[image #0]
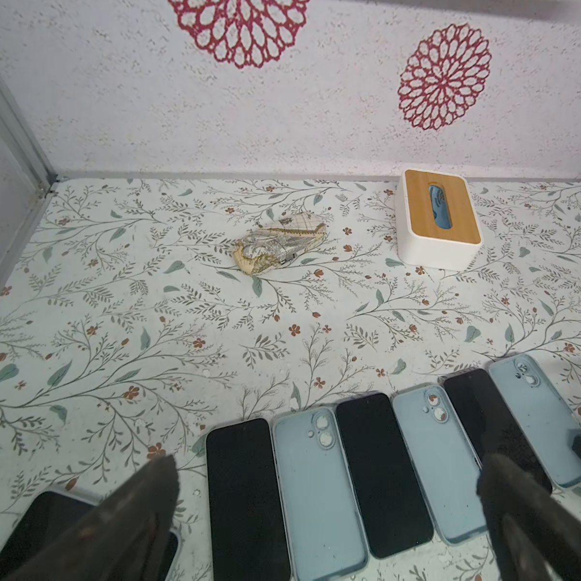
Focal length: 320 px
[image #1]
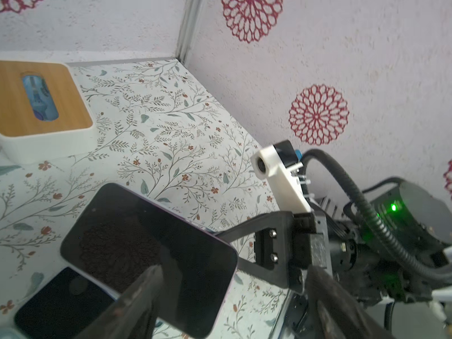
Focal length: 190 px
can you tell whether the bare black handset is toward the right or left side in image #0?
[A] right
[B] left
A
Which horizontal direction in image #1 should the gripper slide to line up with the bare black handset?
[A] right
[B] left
B
